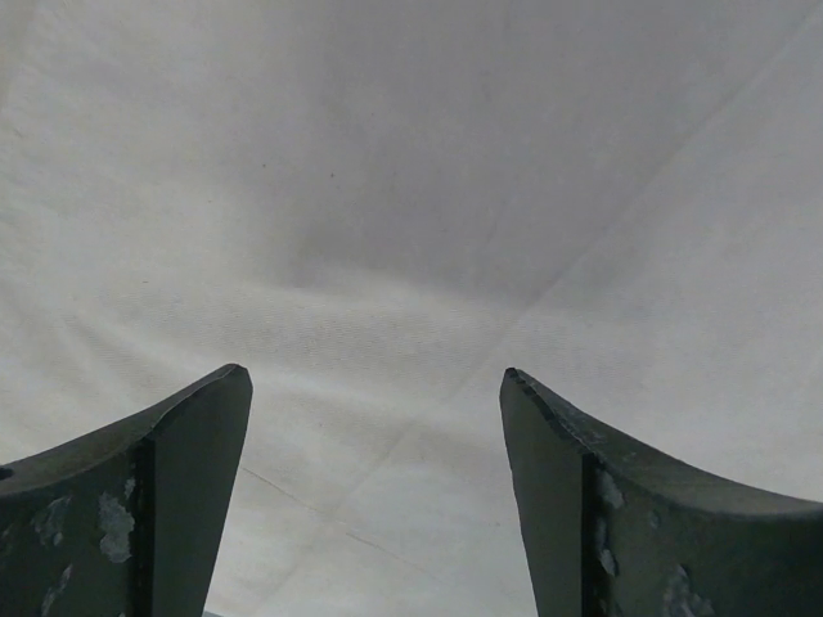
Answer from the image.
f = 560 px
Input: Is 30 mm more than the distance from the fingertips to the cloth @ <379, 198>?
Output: No
